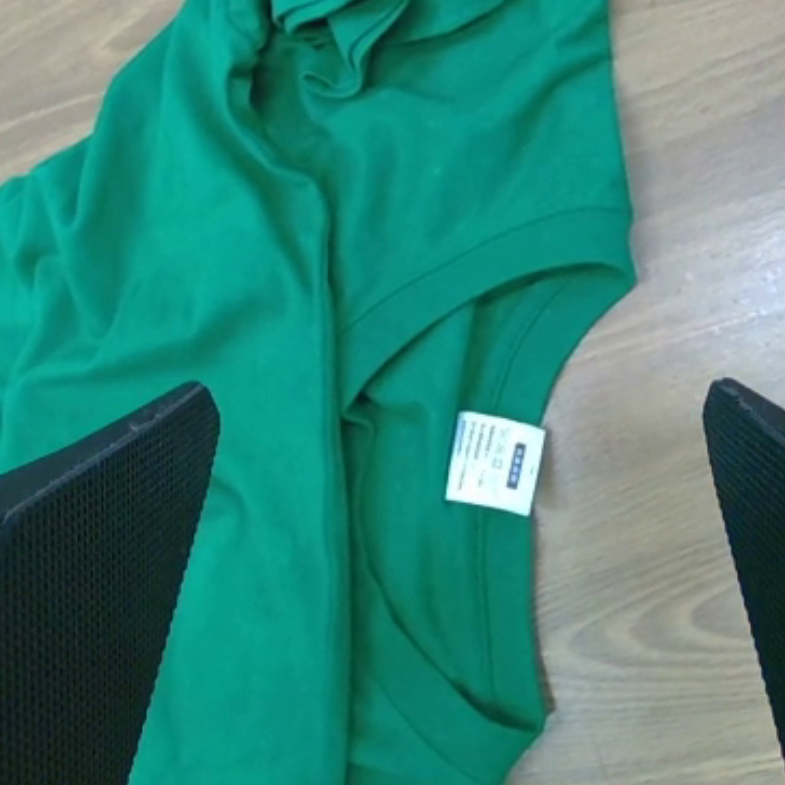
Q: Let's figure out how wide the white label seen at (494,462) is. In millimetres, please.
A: around 30 millimeters
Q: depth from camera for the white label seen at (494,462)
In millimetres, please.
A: around 285 millimeters
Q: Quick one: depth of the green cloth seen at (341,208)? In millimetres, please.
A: around 307 millimeters
